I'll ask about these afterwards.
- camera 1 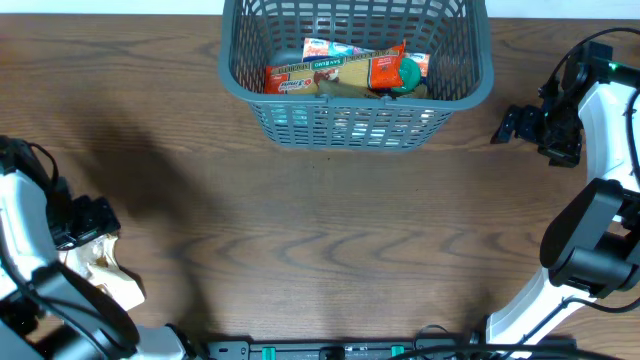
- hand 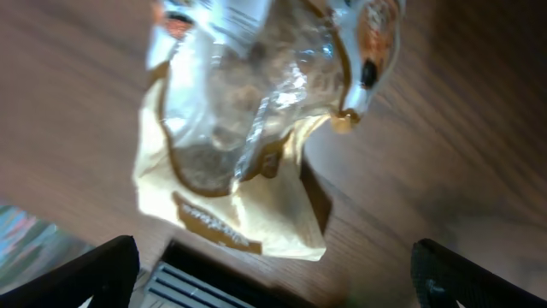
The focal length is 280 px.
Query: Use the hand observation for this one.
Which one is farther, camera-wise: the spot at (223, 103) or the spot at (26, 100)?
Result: spot at (26, 100)
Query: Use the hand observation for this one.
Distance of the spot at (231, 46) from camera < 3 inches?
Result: No
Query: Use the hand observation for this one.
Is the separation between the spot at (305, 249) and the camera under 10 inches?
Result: Yes
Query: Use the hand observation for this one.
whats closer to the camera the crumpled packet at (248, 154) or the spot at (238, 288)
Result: crumpled packet at (248, 154)
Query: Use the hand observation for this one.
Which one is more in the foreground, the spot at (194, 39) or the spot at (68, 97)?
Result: spot at (194, 39)
